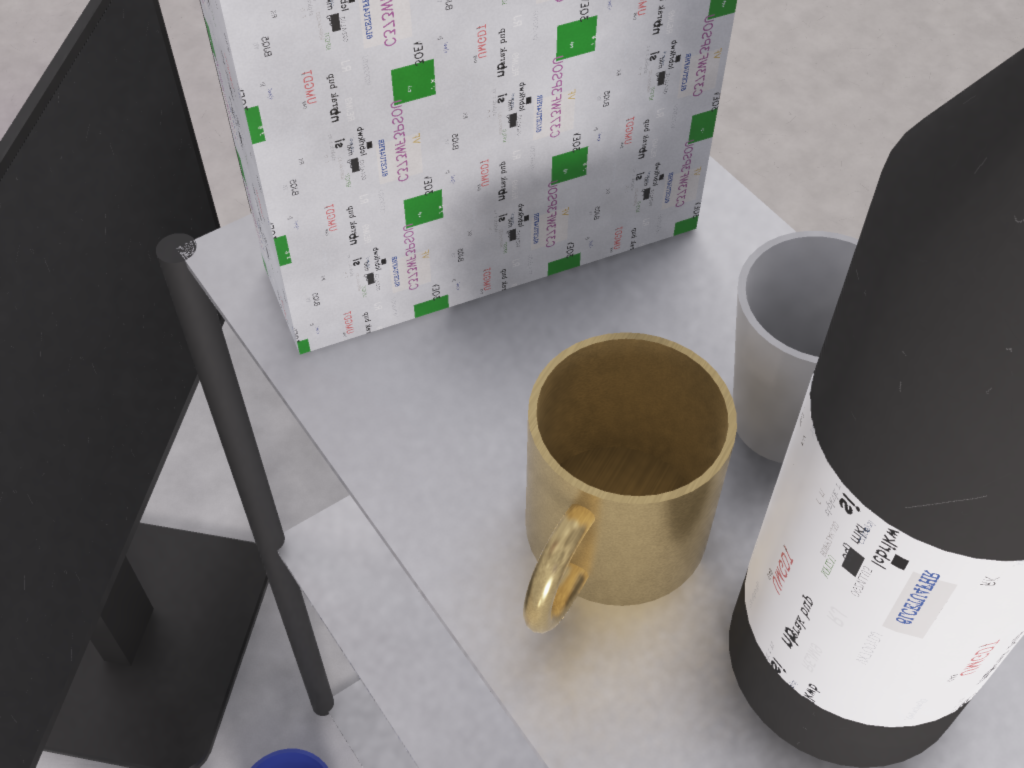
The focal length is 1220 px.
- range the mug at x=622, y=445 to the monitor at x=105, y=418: 52.9cm
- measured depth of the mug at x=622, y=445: 50.9cm
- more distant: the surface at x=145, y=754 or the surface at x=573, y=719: the surface at x=145, y=754
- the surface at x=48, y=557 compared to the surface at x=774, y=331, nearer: the surface at x=774, y=331
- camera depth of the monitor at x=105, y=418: 90.7cm
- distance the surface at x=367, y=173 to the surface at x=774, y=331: 18.1cm
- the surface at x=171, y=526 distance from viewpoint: 114.9cm
